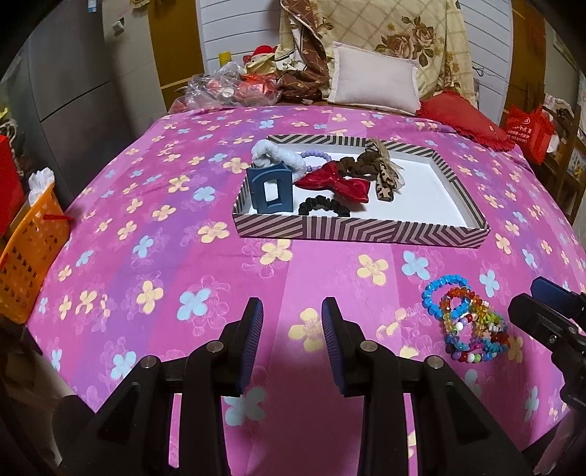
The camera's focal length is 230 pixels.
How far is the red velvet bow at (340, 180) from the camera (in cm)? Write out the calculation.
Physical size ≈ 9.1 cm
Endpoints: (309, 172), (369, 188)
Size in the image = sqrt((369 - 309)^2 + (188 - 172)^2) = 62 px
Depth = focal length * physical size / size in the image = 230 * 9.1 / 62 = 33.8 cm
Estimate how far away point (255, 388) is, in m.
0.16
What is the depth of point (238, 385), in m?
0.07
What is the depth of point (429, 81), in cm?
70.8
